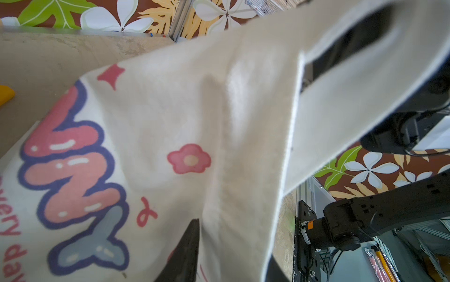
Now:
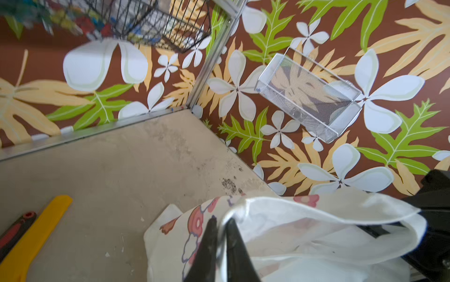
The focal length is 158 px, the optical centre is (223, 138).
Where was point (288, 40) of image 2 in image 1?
out of view
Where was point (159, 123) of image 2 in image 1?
[134, 42]
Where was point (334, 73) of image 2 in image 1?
out of view
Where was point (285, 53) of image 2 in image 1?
out of view
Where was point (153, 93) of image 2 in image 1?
[125, 3]
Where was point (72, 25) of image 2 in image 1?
out of view
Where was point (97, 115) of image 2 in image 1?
[49, 11]
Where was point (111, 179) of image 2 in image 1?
[71, 80]
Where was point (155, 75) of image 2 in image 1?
out of view
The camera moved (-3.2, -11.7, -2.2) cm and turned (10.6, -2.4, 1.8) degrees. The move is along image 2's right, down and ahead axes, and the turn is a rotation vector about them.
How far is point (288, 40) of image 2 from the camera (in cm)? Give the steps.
Match in image 1: out of view, so can't triangulate
Estimated depth ≈ 52.5 cm
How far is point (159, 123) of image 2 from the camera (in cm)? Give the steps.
Match in image 1: (134, 42)
Lens distortion: small, but non-square pixels can throw off triangulation
Estimated depth ≈ 54.2 cm
